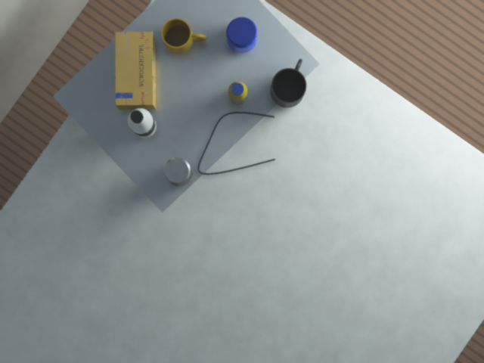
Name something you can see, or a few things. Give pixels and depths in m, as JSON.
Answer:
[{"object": "mug", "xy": [288, 86], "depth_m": 2.994}]

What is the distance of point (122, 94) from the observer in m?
2.901

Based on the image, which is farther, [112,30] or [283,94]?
[112,30]

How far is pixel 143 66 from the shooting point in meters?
2.905

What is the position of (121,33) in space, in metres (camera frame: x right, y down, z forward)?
(-0.299, -0.366, 2.909)

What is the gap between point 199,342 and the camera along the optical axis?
2.964 meters

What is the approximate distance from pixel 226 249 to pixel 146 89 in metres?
0.451

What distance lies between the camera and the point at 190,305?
296.9cm

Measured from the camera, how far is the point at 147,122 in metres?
2.828

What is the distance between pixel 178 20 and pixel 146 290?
2.235ft

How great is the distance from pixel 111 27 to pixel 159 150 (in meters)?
0.905

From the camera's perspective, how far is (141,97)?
2.901 m

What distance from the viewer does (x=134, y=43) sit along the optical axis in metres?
2.908

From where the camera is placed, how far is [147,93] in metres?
2.902

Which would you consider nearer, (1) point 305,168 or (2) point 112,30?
(1) point 305,168

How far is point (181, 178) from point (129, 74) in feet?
0.956

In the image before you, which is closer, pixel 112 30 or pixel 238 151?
pixel 238 151

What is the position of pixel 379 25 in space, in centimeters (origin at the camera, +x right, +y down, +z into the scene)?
(44.0, -50.0, 376.7)
